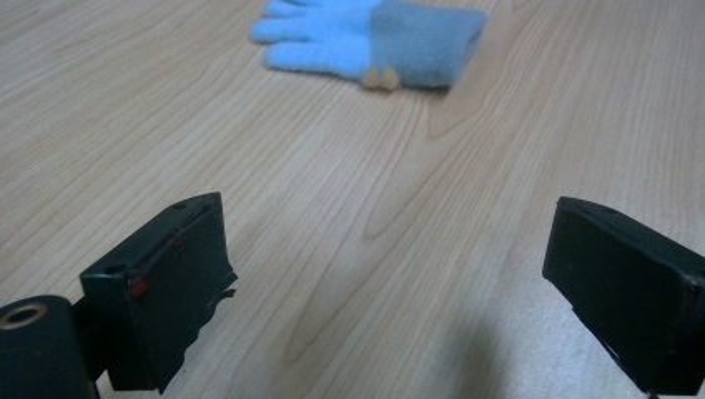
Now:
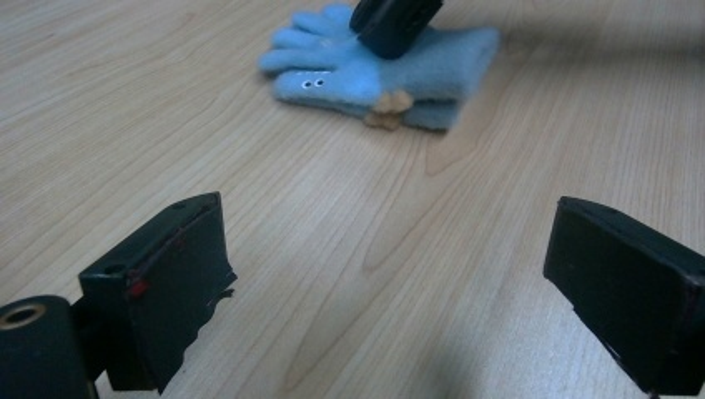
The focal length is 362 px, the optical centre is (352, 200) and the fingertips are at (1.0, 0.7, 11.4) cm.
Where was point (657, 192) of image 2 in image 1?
[678, 146]
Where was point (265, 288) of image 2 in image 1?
[262, 260]
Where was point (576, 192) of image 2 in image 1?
[589, 149]
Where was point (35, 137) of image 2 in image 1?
[23, 117]
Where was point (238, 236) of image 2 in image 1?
[234, 209]
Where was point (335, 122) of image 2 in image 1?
[331, 87]
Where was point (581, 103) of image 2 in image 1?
[594, 57]
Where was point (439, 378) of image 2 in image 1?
[448, 346]
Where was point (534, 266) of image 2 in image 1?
[545, 229]
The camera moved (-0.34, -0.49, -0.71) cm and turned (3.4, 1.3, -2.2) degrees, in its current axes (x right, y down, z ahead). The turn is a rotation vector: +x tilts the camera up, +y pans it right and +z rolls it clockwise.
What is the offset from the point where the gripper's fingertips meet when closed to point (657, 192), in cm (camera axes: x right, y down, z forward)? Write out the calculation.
Same point in image 1: (678, 146)
Lens distortion: small
With the camera's turn undone = (678, 146) rotated by (-3.4, -1.3, 2.2) degrees = (663, 181)
Shift in y = 181 - 192 = -11 px
Pixels from centre = 181 - 200 = -19 px
Depth = (focal length * move down - pixels from centre * move ahead) / shift = (362 * (-0.49) - (-19) * (-0.71)) / (-11) = (-177.38 - 13.49) / (-11) = -190.87 / (-11) = 17.4 cm
Right of the camera = (x - centre x) * depth / focal length = (657 - 352) * 17.4 / 362 = 14.7 cm
Down from the camera = (y - centre y) * depth / focal length = (192 - 200) * 17.4 / 362 = -0.4 cm
Offset = (right, down, depth) - fingertips = (14.7, -0.4, 17.4) - (1.0, 0.7, 11.4) = (13.7, -1.1, 6.0) cm
Between the fingers? no
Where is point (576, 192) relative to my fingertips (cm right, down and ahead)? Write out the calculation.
Same point in image 1: (589, 149)
Lens distortion: small
With the camera's turn undone = (589, 149) rotated by (-3.4, -1.3, 2.2) degrees = (577, 180)
Shift in y = 180 - 192 = -12 px
Pixels from centre = 180 - 200 = -20 px
Depth = (focal length * move down - pixels from centre * move ahead) / shift = (362 * (-0.49) - (-20) * (-0.71)) / (-12) = (-177.38 - 14.2) / (-12) = -191.58 / (-12) = 16.0 cm
Right of the camera = (x - centre x) * depth / focal length = (576 - 352) * 16.0 / 362 = 9.9 cm
Down from the camera = (y - centre y) * depth / focal length = (192 - 200) * 16.0 / 362 = -0.4 cm
Offset = (right, down, depth) - fingertips = (9.9, -0.4, 16.0) - (1.0, 0.7, 11.4) = (8.9, -1.1, 4.6) cm
Between the fingers? no
